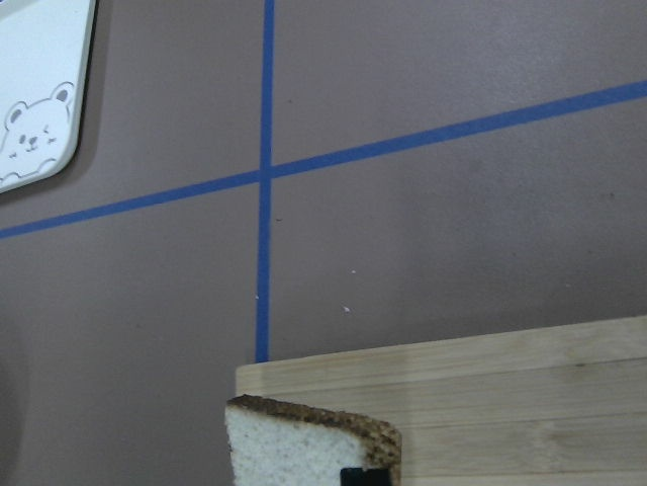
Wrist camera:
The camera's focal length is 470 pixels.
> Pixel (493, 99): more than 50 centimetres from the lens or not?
No
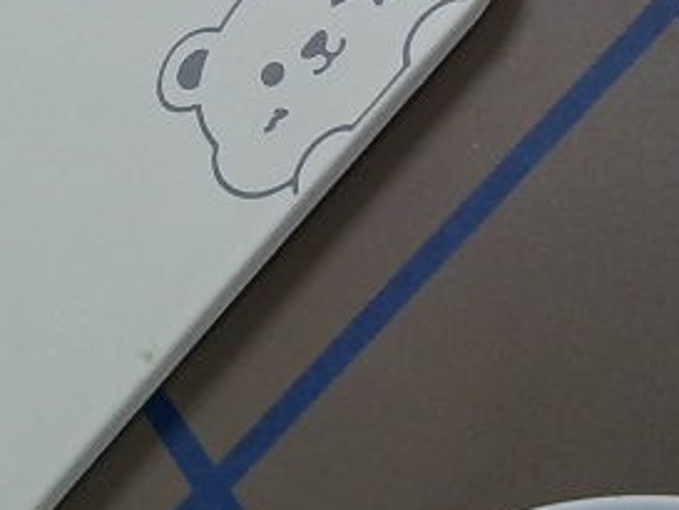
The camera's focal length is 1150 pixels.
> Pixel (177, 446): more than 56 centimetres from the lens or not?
No
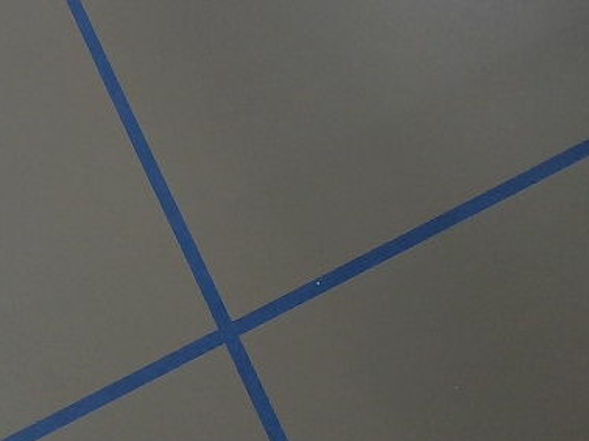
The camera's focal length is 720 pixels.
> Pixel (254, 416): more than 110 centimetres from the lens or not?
No
